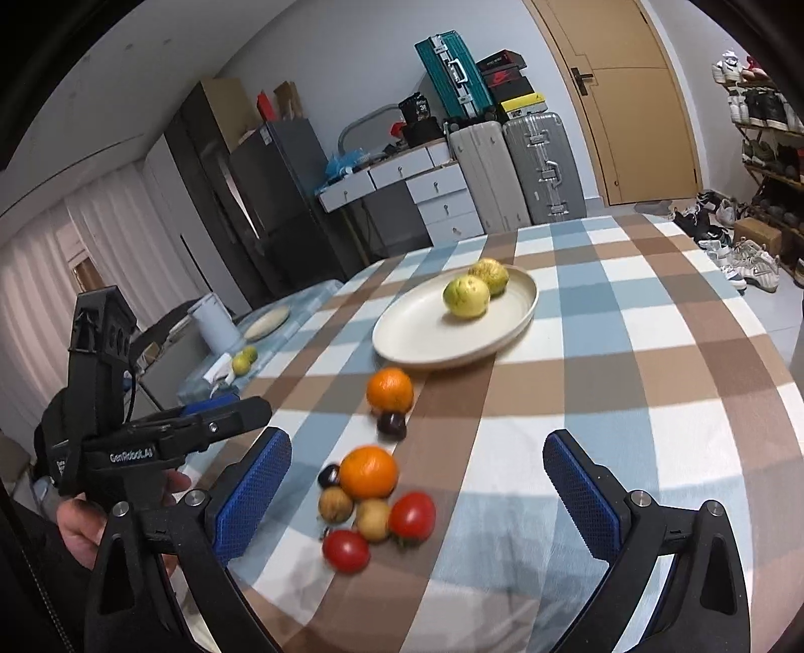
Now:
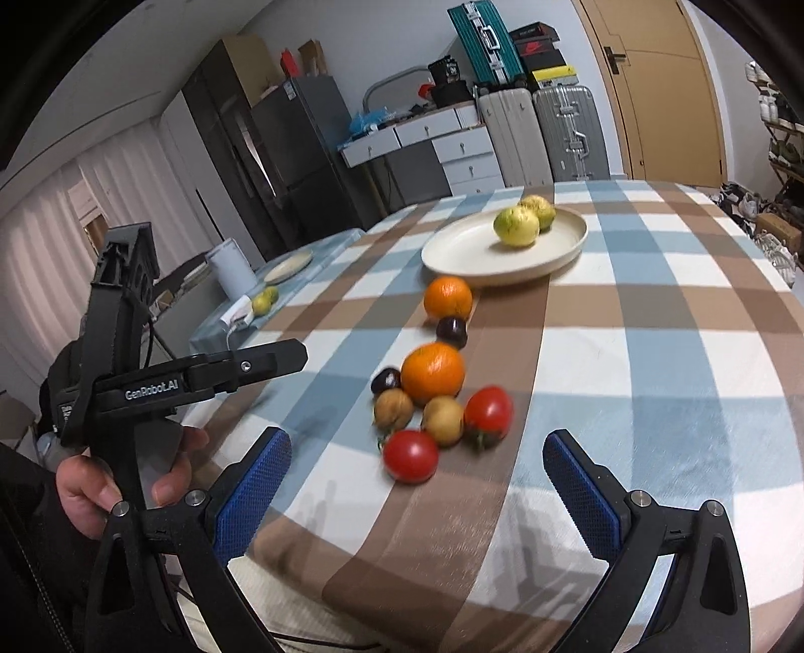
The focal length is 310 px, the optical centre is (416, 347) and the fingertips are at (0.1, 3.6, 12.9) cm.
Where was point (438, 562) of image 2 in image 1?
[370, 638]
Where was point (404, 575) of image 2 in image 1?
[346, 646]
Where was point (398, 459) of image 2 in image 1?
[334, 555]
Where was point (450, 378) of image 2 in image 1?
[381, 481]
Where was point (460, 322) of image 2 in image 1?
[399, 416]
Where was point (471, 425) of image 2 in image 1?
[392, 530]
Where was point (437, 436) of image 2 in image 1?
[366, 536]
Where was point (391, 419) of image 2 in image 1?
[331, 515]
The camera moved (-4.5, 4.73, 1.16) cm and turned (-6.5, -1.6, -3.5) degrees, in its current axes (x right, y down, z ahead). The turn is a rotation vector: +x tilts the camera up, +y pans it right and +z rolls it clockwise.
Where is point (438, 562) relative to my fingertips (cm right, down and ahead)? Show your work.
Same point in image 1: (370, 638)
Lens distortion: too large to triangulate
Depth by eye ~ 12.6 cm
Right of the camera ~ 1.1 cm
Down from the camera ~ 10.7 cm
Offset = (right, down, depth) - fingertips = (1.1, 10.7, 12.6) - (0.1, 3.6, 12.9) = (1.0, 7.1, -0.3) cm
Is that point where the fingertips would close? no
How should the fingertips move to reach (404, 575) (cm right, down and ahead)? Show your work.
Same point in image 1: (346, 646)
Lens distortion: too large to triangulate
Depth by eye ~ 12.5 cm
Right of the camera ~ -0.6 cm
Down from the camera ~ 11.5 cm
Offset = (right, down, depth) - fingertips = (-0.6, 11.5, 12.5) - (0.1, 3.6, 12.9) = (-0.7, 7.9, -0.4) cm
Is that point where the fingertips would close? no
